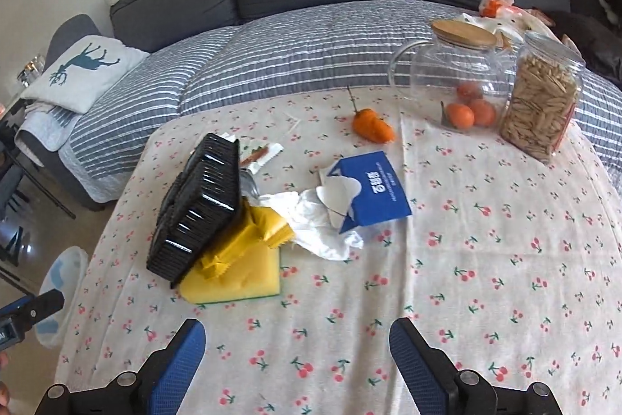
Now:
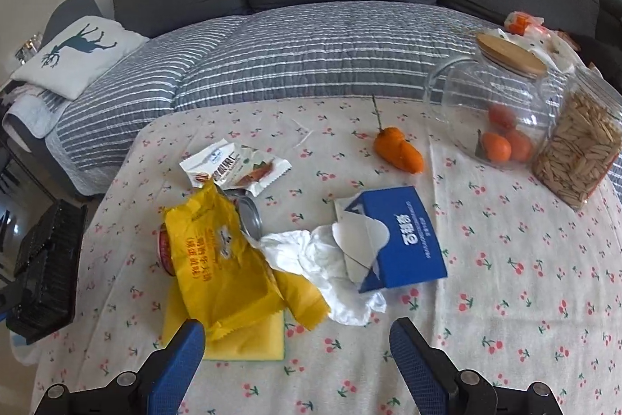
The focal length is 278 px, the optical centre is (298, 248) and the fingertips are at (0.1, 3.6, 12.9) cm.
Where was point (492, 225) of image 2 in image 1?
[458, 178]
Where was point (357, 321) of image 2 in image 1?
[339, 256]
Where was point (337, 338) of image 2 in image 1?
[324, 274]
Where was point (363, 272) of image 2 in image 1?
[342, 219]
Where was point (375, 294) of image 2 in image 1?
[352, 234]
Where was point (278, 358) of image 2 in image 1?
[276, 292]
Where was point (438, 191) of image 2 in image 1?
[407, 155]
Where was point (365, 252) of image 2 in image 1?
[343, 204]
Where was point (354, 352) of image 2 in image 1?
[339, 284]
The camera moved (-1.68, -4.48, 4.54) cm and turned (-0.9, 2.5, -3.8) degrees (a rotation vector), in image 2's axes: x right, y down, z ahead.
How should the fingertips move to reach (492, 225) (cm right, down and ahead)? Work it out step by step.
Match in image 1: (458, 178)
Lens distortion: too large to triangulate
Depth by eye ≈ 20.7 cm
Right of the camera ≈ 17.5 cm
Down from the camera ≈ -2.1 cm
Offset = (right, down, depth) − fingertips = (17.5, -2.1, 20.7) − (0.1, 3.6, 12.9) = (17.4, -5.7, 7.8) cm
Would the fingertips close on that exact spot? no
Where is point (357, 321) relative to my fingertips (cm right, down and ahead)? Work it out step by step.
Match in image 1: (339, 256)
Lens distortion: small
Corrected for the turn = (339, 256) rotated by (0.9, -2.5, 3.8) degrees = (326, 254)
Shift in y = 254 − 321 = -67 px
Pixels from centre = 254 − 248 = 6 px
Depth = (focal length × move down − pixels from centre × move ahead) ÷ shift = (278 × (-4.48) − 6 × 4.54) ÷ (-67) = (-1245.44 − 27.24) ÷ (-67) = -1272.68 ÷ (-67) = 19.0 cm
Right of the camera ≈ 4.2 cm
Down from the camera ≈ 5.2 cm
Offset = (right, down, depth) − fingertips = (4.2, 5.2, 19.0) − (0.1, 3.6, 12.9) = (4.1, 1.6, 6.1) cm
Would the fingertips close on that exact spot? no
